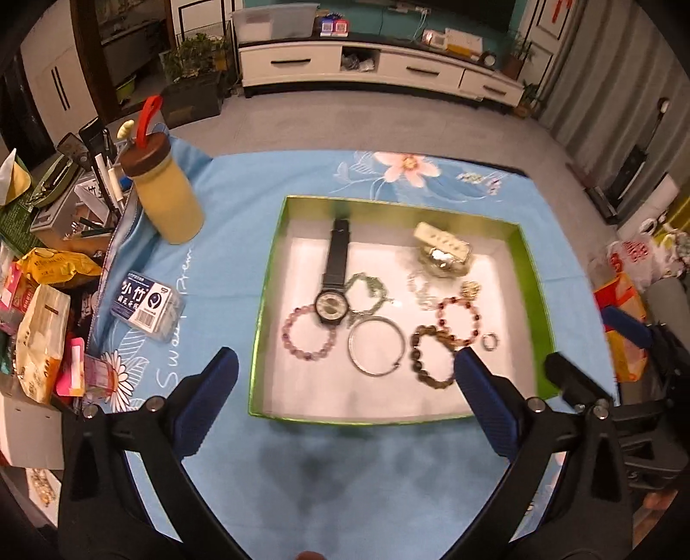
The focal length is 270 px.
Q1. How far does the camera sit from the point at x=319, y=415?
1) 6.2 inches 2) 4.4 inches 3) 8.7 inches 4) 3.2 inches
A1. 3

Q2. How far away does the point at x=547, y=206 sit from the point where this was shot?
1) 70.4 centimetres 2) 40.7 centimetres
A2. 2

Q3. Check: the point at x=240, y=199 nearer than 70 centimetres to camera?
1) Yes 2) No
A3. 1

